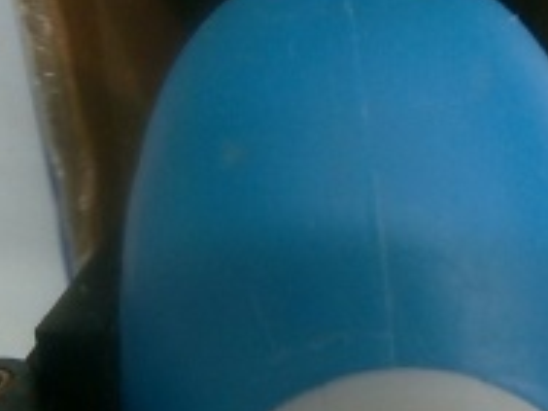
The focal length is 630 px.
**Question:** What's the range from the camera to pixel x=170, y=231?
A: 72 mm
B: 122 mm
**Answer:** A

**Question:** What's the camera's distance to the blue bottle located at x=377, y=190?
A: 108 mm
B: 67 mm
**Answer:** B

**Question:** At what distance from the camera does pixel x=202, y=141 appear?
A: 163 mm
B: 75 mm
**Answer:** B

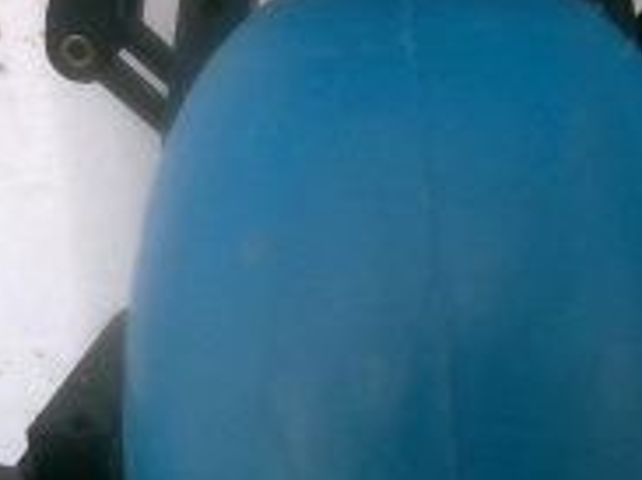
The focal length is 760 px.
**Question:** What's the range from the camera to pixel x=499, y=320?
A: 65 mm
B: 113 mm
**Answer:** A

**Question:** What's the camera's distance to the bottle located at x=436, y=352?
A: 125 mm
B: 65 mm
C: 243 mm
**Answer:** B

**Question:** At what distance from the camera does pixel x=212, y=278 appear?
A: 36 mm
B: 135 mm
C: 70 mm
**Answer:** C

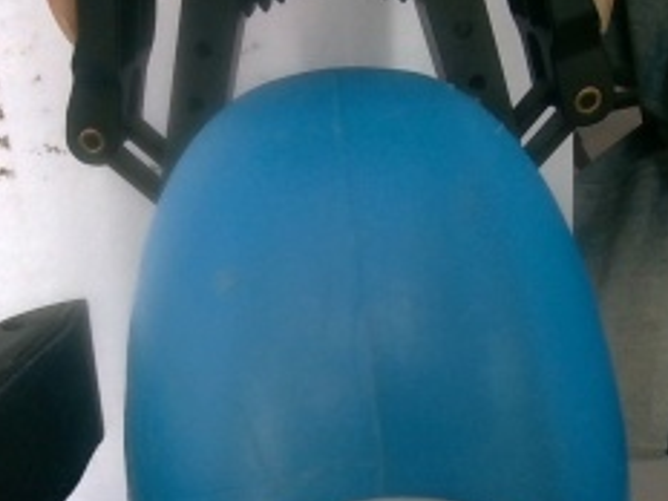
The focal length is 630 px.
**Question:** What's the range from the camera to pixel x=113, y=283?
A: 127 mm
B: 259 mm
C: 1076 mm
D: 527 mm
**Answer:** B

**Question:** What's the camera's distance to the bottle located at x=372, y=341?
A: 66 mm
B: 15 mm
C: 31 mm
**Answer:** A

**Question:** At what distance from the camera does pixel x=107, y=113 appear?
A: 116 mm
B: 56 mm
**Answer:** A

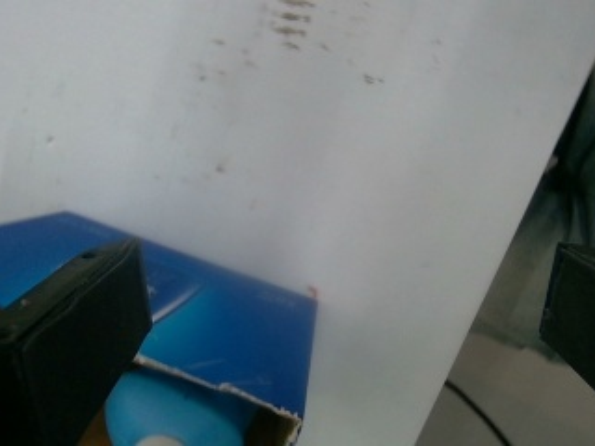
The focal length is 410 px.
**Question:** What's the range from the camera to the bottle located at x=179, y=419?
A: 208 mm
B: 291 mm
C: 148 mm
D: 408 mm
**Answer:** A

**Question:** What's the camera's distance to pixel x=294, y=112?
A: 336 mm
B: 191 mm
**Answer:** A

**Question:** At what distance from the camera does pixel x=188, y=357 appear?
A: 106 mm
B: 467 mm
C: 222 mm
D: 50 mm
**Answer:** C

